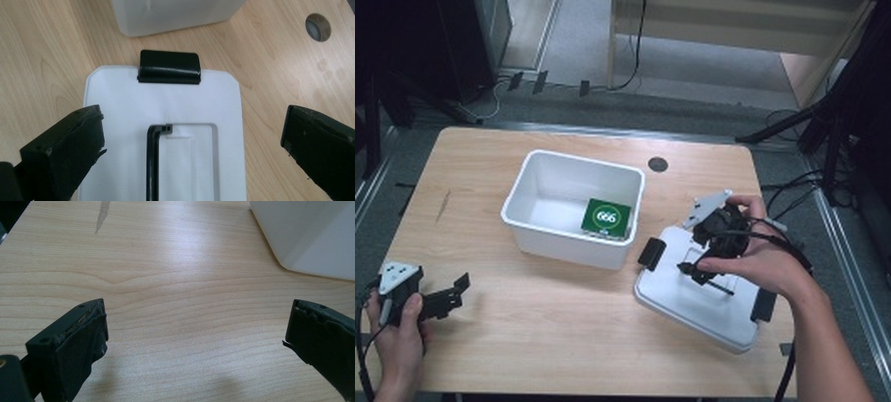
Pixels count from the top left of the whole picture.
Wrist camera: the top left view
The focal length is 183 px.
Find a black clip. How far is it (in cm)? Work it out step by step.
Location: (168, 66)
Endpoints: (139, 66), (200, 68)
Size in the image = √((200 − 139)² + (68 − 66)²) = 61 px
True size ≈ 6.7 cm
Depth = focal length × true size / size in the image = 183 × 6.7 / 61 = 20.1 cm
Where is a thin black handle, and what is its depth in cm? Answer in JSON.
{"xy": [153, 163], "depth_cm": 18.3}
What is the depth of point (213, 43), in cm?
25.1
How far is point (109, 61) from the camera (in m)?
0.221
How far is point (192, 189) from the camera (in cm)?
20.8
